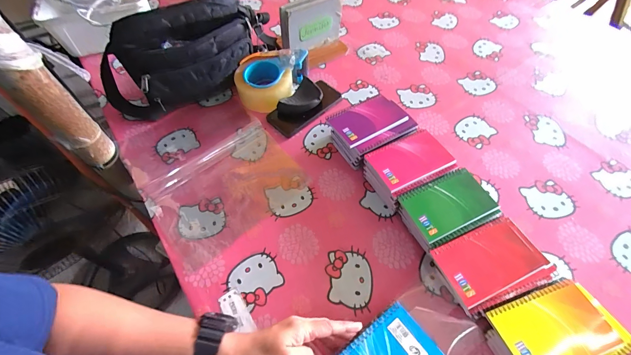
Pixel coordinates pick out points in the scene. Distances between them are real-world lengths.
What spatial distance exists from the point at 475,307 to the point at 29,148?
1619 millimetres

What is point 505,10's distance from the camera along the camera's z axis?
2.758 feet

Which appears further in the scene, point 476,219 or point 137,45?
point 137,45

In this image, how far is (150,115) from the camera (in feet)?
2.018

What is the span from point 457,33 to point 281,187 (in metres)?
0.645

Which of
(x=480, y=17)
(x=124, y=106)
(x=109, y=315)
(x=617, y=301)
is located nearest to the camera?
(x=109, y=315)

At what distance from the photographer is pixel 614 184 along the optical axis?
0.536 m

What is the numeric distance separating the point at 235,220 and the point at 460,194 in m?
0.372

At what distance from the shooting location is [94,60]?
2.417ft

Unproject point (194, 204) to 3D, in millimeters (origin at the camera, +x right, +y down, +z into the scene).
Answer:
(-213, 47, 520)

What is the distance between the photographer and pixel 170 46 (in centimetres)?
54.9

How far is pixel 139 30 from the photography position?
52.9 cm

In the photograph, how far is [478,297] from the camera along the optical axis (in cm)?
38.1

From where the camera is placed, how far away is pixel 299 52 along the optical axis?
2.127 feet

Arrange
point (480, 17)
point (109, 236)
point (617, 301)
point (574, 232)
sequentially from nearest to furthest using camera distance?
point (617, 301) → point (574, 232) → point (480, 17) → point (109, 236)

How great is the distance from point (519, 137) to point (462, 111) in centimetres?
12.1

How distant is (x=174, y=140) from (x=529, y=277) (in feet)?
2.117

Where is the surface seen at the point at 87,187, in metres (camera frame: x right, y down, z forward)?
(-0.994, 0.044, 1.285)

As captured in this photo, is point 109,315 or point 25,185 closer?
point 109,315

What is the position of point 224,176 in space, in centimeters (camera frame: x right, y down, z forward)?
(-16.9, -0.1, 54.6)

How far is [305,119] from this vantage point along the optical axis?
613 mm

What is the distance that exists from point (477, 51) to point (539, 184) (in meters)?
0.390

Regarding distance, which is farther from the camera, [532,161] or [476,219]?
[532,161]
